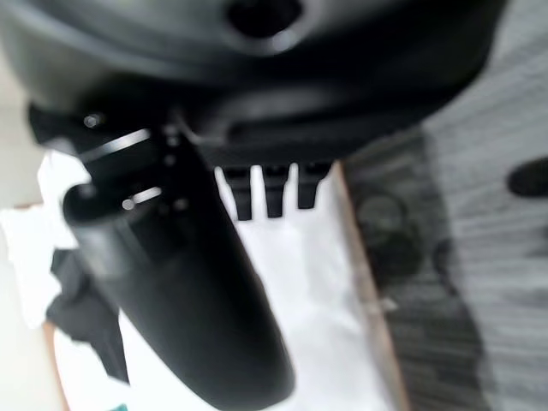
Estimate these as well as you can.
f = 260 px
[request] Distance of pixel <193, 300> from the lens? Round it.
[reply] Looking through the camera, pixel <193, 300> is about 0.06 m away.
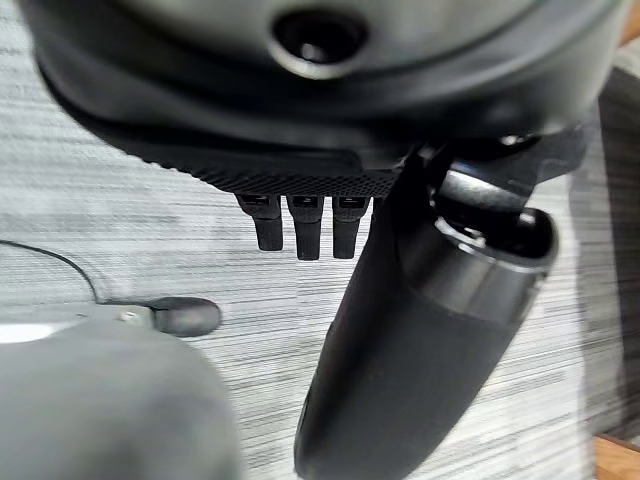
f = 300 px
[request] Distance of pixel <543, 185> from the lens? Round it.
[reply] Looking through the camera, pixel <543, 185> is about 0.87 m away.
